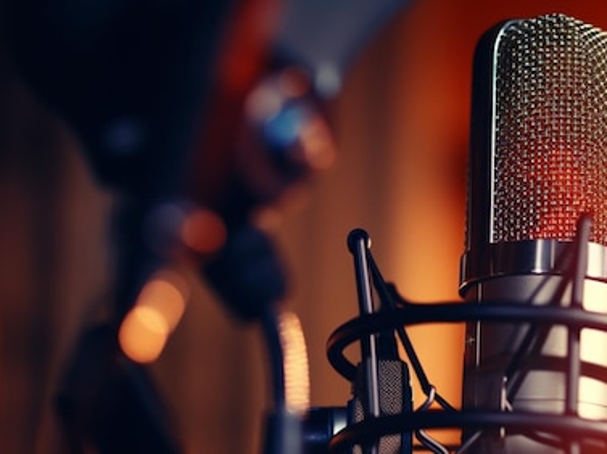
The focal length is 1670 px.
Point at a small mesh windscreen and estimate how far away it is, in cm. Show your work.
Pixel: (572, 134)
Endpoints: (559, 15), (594, 240)
Size in the image = √((594 - 559)² + (240 - 15)²) = 228 px
Physical size ≈ 7.4 cm
Depth = focal length · physical size / size in the image = 1670 · 7.4 / 228 = 54.2 cm
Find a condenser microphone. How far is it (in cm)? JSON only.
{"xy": [533, 242], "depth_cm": 51.4}
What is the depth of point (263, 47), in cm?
37.6
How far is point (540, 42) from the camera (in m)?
0.541
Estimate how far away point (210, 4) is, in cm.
37.2
